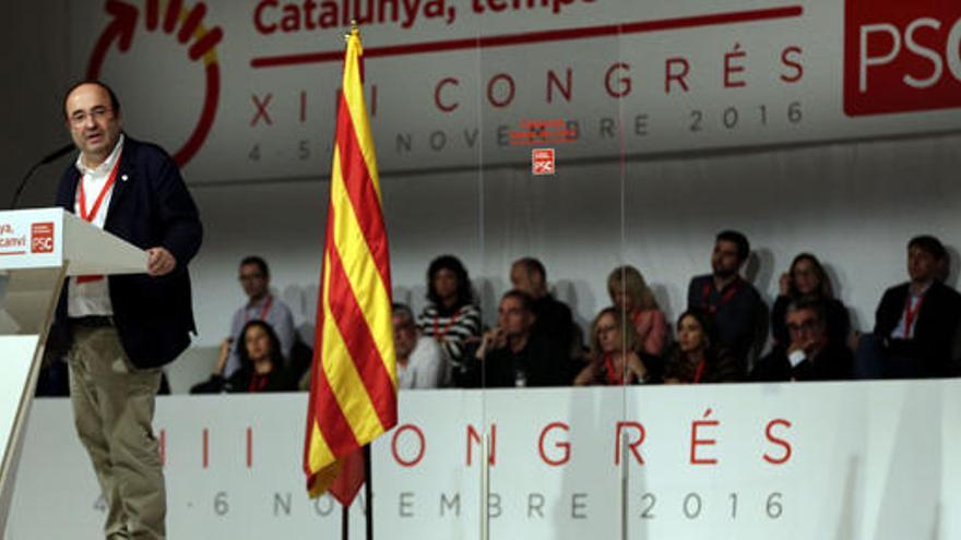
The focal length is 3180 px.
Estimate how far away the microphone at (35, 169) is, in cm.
792.2
